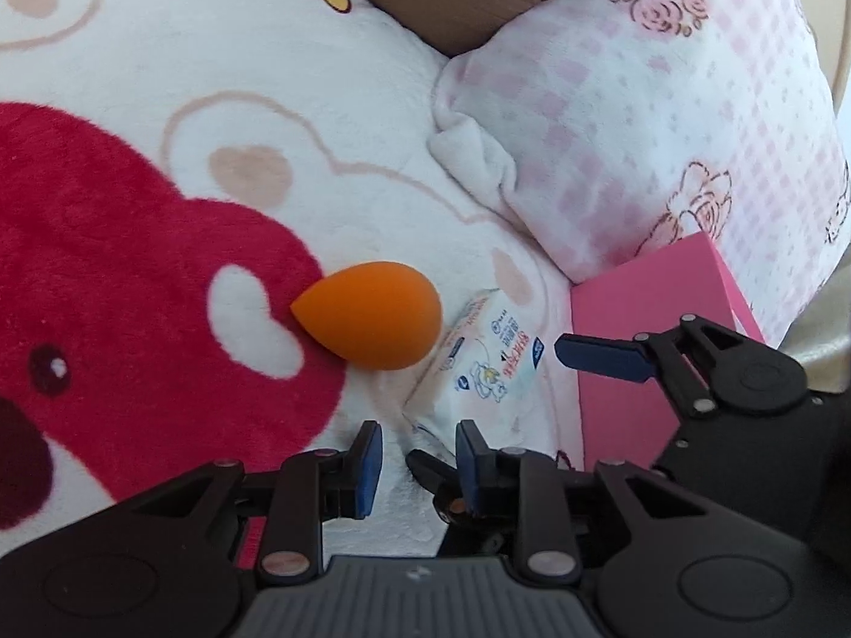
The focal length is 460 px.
Would the orange teardrop sponge at x=372, y=317 be too wide for fingers opened to 8.4cm? no
Taking the pink checked pillow at x=655, y=104 as the reference point, is the orange teardrop sponge at x=372, y=317 to the right or to the left in the picture? left
In the wrist camera's frame, what's the left/right, up/down and forward/back translation from the white wipes pack at x=491, y=365 to the open pink box at x=655, y=292? In cm, please. right by 11.6, up by 3.8, forward by 5.7
